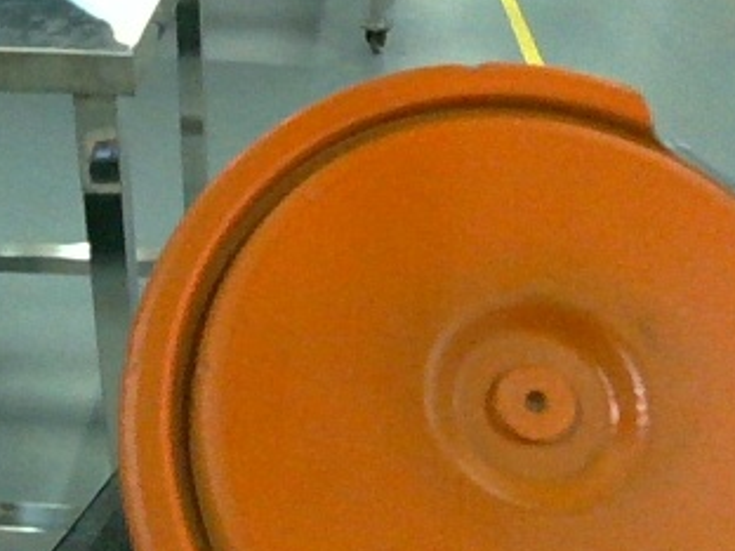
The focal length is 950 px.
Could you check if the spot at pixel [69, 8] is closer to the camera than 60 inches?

Yes

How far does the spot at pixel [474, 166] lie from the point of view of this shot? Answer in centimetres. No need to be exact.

Somewhere near 7 centimetres.

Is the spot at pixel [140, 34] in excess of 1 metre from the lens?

No

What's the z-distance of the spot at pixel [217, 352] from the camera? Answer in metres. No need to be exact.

Maybe 0.07 metres.

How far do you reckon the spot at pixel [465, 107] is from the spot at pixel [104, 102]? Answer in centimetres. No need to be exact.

Just about 77 centimetres.

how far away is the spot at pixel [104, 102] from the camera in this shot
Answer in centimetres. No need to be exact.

Its depth is about 79 centimetres.

